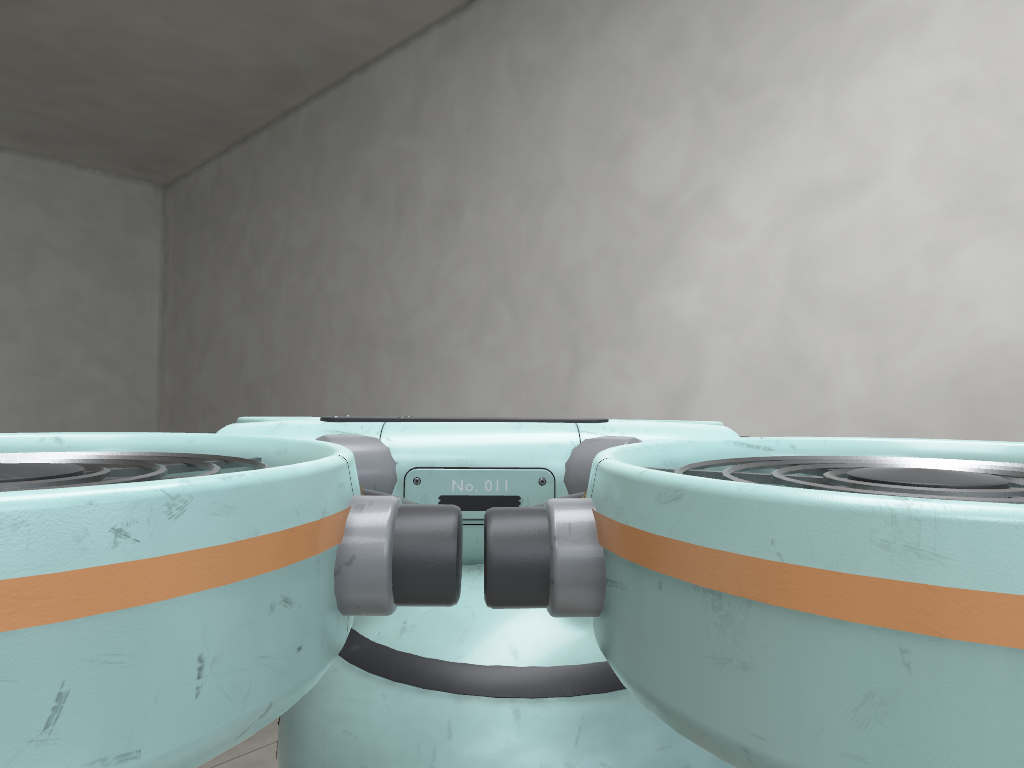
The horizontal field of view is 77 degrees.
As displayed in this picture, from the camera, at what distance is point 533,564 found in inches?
8.18

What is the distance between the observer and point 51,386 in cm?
668.7

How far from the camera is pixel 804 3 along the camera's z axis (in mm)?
2658

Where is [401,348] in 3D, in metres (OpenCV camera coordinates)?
(-0.753, -0.242, 4.417)

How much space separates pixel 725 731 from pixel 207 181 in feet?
25.044

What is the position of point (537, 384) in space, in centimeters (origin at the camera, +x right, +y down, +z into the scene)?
(14.1, 0.3, 357.7)

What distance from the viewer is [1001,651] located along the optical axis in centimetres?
12.3

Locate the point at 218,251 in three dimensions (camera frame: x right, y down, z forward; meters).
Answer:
(-2.940, -1.327, 6.491)

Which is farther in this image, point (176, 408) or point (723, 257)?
point (176, 408)

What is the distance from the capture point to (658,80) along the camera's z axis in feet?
10.216

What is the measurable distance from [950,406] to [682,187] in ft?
4.734

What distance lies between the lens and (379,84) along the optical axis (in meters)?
4.685

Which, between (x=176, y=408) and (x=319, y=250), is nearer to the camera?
(x=319, y=250)

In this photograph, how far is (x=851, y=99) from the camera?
2.525m

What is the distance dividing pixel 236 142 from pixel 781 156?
5.364 metres

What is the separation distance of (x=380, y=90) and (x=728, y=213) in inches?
116.79

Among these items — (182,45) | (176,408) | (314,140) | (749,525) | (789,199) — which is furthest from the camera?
(176,408)

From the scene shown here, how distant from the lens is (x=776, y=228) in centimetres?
270.8

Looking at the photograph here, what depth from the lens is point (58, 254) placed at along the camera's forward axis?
6749 mm

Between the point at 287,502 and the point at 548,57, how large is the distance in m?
3.889

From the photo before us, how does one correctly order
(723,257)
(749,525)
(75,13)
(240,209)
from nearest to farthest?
(749,525), (723,257), (75,13), (240,209)

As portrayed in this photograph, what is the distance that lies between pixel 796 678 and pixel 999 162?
8.946 feet

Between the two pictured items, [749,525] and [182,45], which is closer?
[749,525]
